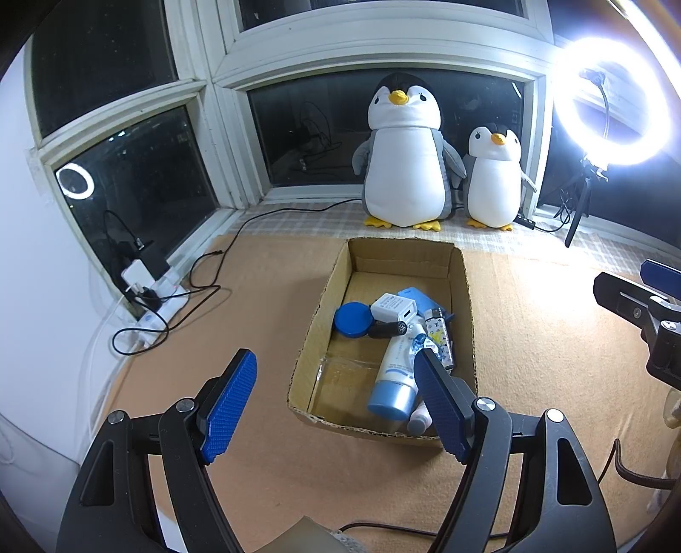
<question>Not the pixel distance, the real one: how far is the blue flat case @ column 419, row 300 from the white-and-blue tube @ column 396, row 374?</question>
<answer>4.9 in</answer>
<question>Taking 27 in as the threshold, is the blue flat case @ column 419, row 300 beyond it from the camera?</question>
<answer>No</answer>
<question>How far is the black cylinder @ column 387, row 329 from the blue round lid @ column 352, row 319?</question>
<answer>2.2 in</answer>
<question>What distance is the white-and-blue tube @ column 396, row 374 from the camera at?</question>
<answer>9.7 in</answer>
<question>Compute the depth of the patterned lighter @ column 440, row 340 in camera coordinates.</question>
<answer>10.6 in</answer>
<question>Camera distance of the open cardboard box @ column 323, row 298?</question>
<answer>12.1 in</answer>
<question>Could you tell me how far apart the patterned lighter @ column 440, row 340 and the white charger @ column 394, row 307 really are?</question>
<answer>2.7 in</answer>
